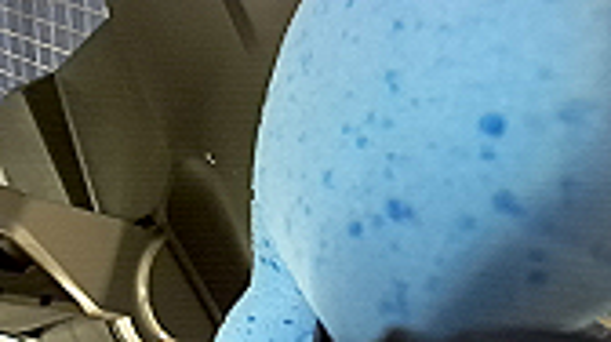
Q1. How far into the scene is pixel (212, 296), counting from the camera? Use millimetres. Reply in plain English.
A1. Somewhere near 278 mm.

Q2. How far into the scene is pixel (110, 118), counting from the camera? Use millimetres. Reply in plain English.
A2. Somewhere near 387 mm.

Q3. How far into the scene is pixel (100, 271), counting from the camera? Use millimetres. Reply in plain English.
A3. Somewhere near 244 mm.

Q4. How far into the scene is pixel (85, 114), counting from the camera? Use millimetres. Reply in plain English.
A4. Somewhere near 412 mm.

Q5. How far into the scene is pixel (63, 238), counting from the camera? Use millimetres. Reply in plain English.
A5. Somewhere near 236 mm.

